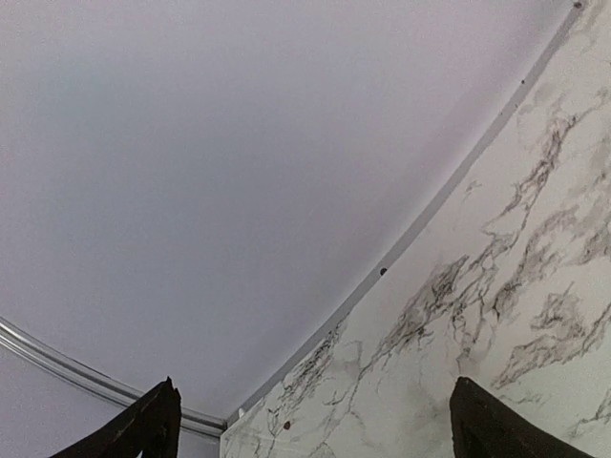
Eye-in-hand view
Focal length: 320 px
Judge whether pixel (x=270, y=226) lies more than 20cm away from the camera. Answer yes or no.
yes

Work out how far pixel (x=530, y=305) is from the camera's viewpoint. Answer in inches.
The depth is 6in.

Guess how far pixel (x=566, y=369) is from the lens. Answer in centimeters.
Depth: 12cm.

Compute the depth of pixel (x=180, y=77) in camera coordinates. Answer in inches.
10in from the camera.

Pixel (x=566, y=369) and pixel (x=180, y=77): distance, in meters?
Somewhere around 0.34m.

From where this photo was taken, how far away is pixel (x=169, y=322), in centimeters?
Around 36cm.

